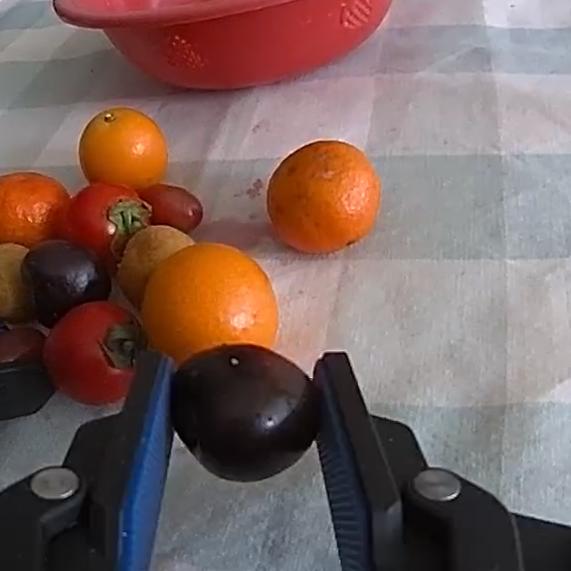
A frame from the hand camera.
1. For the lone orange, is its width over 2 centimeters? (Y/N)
Y
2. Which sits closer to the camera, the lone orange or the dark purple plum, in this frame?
dark purple plum
